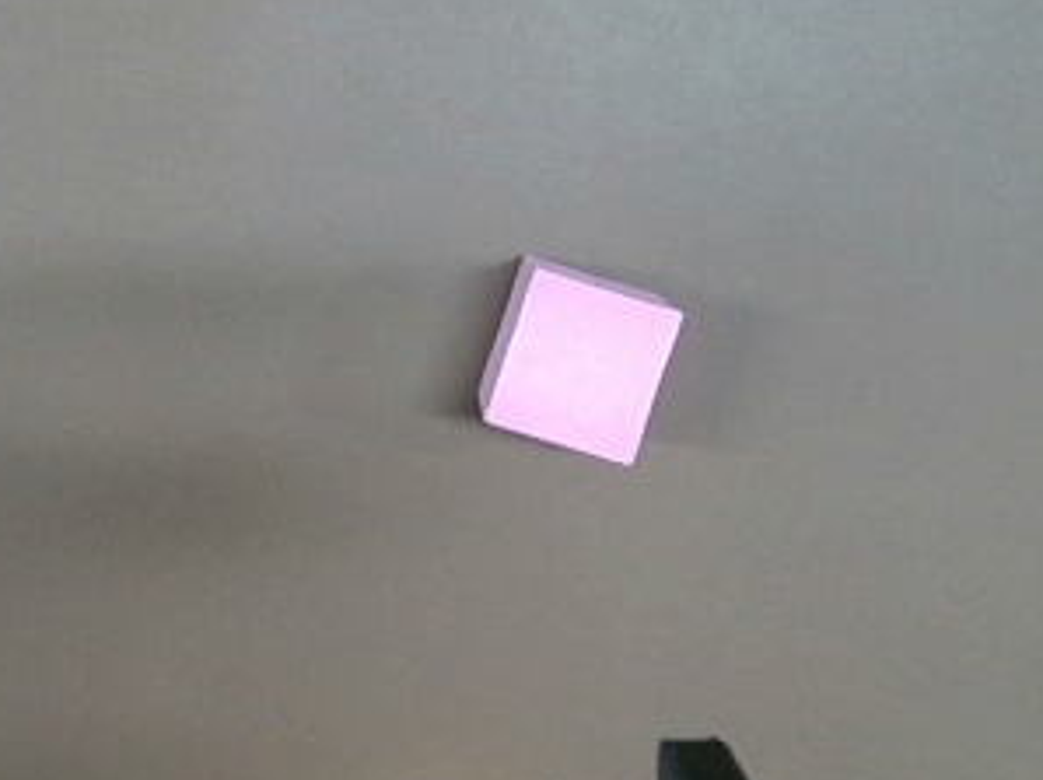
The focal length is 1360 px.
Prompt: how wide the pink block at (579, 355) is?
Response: About 6.3 cm.

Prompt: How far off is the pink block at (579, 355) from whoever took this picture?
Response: About 50.9 cm.

